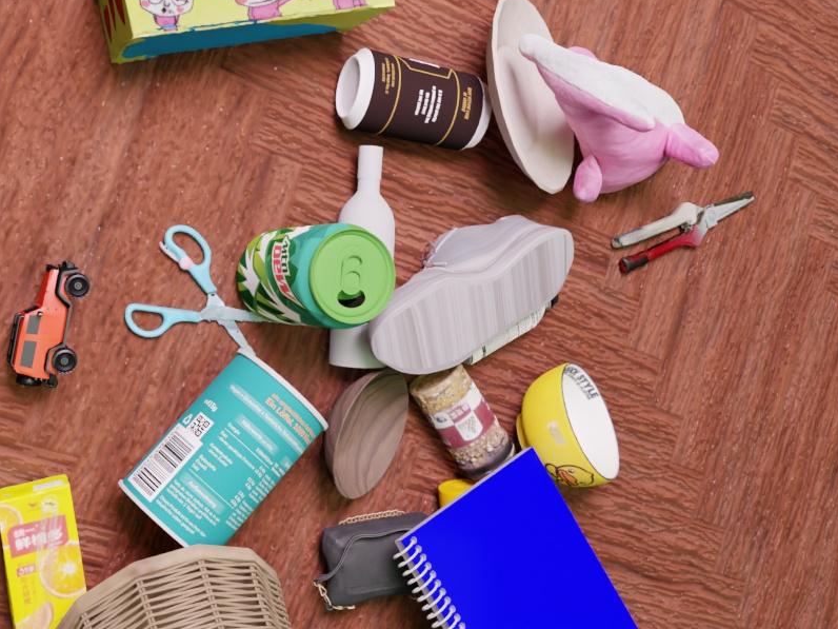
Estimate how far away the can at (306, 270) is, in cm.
79.4
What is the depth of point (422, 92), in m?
0.83
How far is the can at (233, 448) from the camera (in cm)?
79.3
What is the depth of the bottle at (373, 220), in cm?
86.5
